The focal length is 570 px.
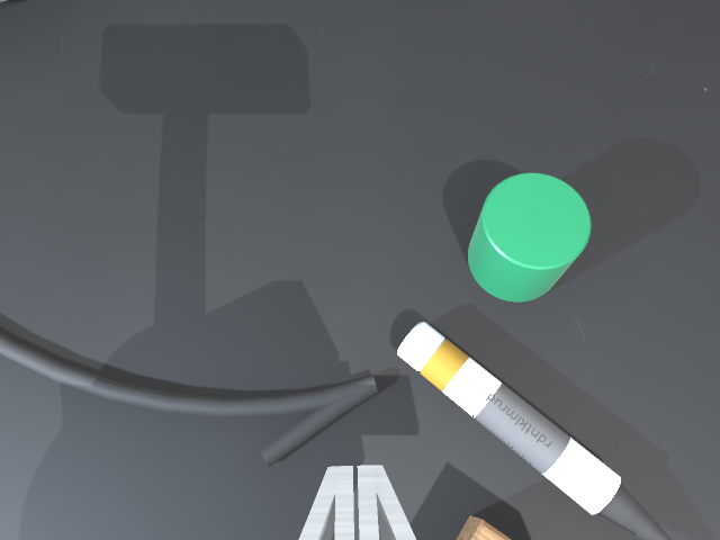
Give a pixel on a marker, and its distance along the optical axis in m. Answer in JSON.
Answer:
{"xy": [527, 431], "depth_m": 0.182}

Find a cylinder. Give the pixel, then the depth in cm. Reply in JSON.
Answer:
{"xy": [528, 236], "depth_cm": 18.4}

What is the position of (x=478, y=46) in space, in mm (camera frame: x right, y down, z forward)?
(53, -99, 256)

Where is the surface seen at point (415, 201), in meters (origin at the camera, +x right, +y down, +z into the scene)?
(0.022, -0.027, 0.229)

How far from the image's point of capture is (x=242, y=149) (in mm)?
241

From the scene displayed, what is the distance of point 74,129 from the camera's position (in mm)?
247

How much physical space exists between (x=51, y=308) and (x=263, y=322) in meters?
0.082

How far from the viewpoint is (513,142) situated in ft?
0.779

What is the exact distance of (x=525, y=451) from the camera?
183mm

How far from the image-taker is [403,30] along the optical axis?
260 millimetres

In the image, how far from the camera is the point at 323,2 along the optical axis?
0.879ft

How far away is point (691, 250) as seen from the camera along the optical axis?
0.218 meters

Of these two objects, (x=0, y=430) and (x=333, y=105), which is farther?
(x=333, y=105)

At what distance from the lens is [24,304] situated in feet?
0.719

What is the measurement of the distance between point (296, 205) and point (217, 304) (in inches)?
1.97

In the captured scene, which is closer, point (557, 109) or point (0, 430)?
point (0, 430)

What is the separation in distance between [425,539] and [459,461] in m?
0.027

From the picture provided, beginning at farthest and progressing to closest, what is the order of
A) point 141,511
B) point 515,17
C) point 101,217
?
1. point 515,17
2. point 101,217
3. point 141,511

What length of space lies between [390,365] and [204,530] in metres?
0.083
